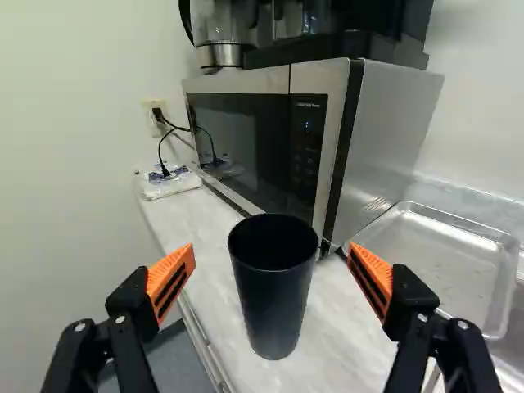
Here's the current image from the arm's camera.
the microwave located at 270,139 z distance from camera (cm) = 32.6
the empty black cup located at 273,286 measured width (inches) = 2.7
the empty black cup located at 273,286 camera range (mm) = 162
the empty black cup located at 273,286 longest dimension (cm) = 17.8
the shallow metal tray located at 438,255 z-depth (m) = 0.394
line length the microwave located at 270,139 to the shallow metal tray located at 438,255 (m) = 0.410
